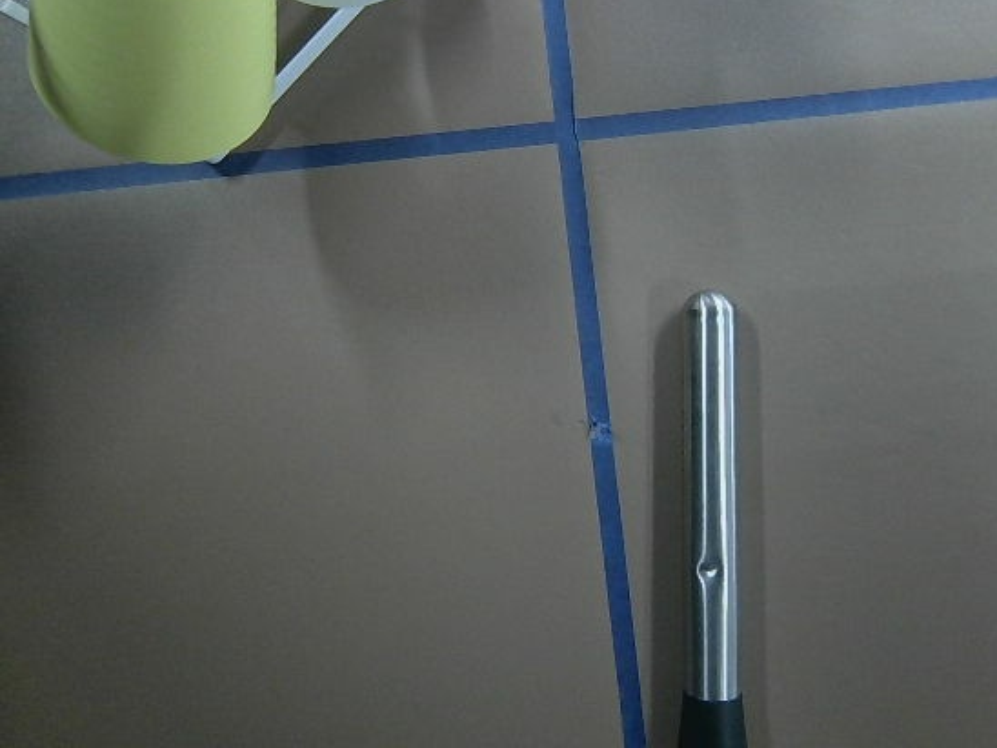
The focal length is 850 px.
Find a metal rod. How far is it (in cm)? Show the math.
Pixel: (714, 606)
Edges: (713, 293), (713, 699)
Size in pixels = 699 - 293 = 406 px
True size ≈ 17.2 cm
Depth = focal length · true size / size in pixels = 850 · 17.2 / 406 = 36.0 cm
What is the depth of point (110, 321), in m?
0.37
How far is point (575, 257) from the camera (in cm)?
37.5
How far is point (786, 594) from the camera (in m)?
0.38
